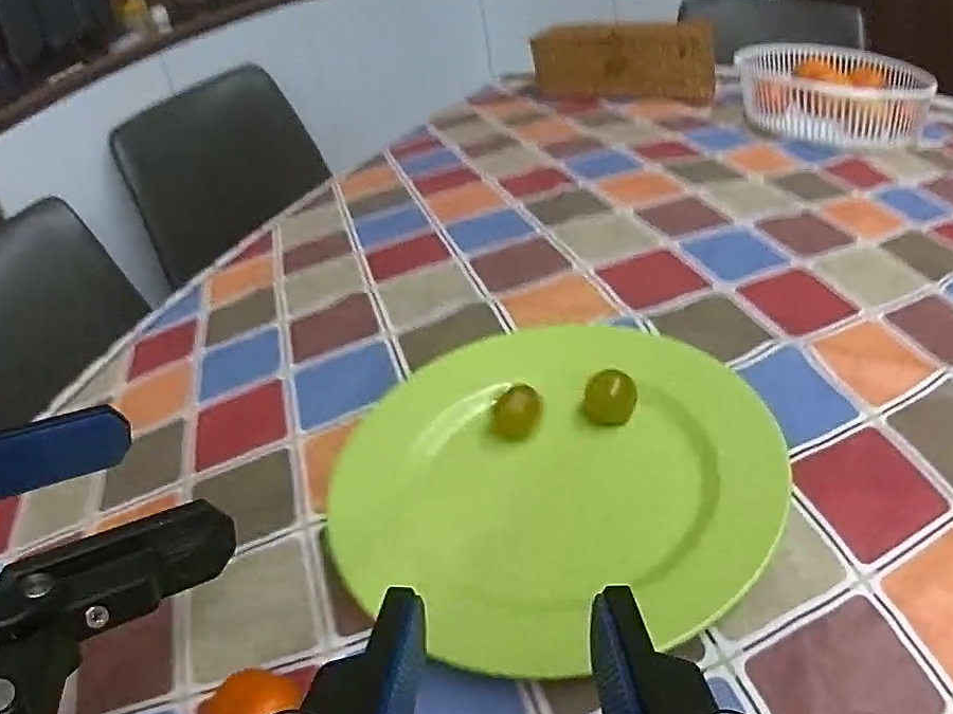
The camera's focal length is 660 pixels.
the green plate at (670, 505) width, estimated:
8.3 inches
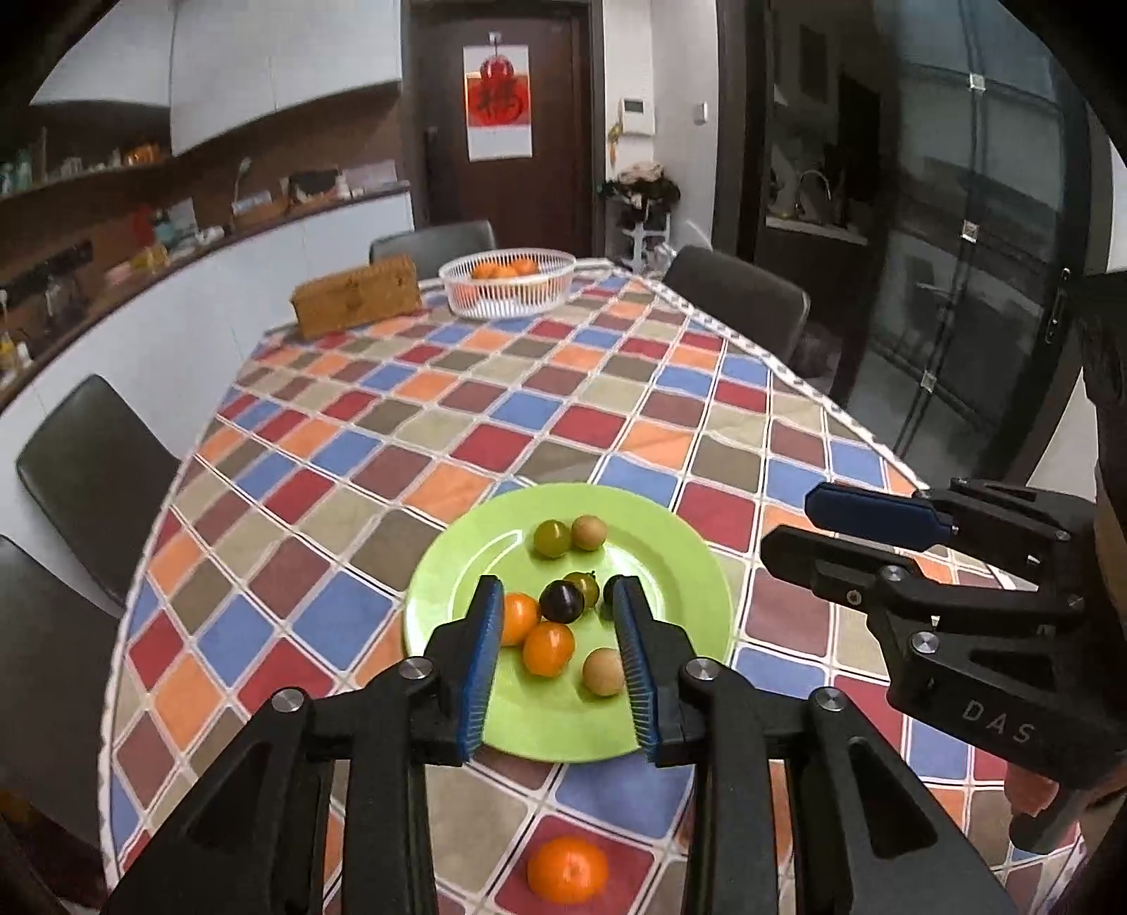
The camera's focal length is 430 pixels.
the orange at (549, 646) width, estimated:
1.2 inches
